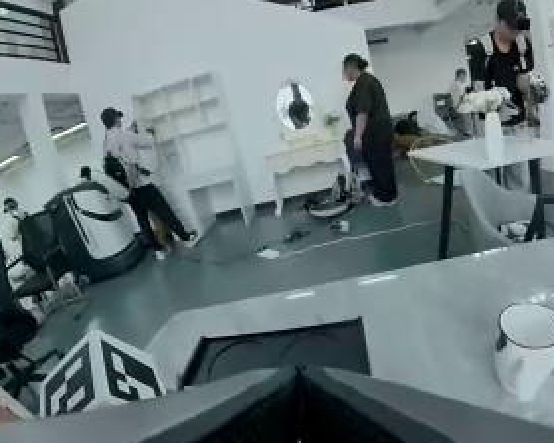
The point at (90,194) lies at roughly 2.88 m from the camera.
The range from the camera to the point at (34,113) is 2.93 m.
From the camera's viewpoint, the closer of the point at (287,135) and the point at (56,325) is the point at (56,325).
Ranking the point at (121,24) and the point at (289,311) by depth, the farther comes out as the point at (121,24).
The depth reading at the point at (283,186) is 3.89 m.
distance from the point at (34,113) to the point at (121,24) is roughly 1.57 m
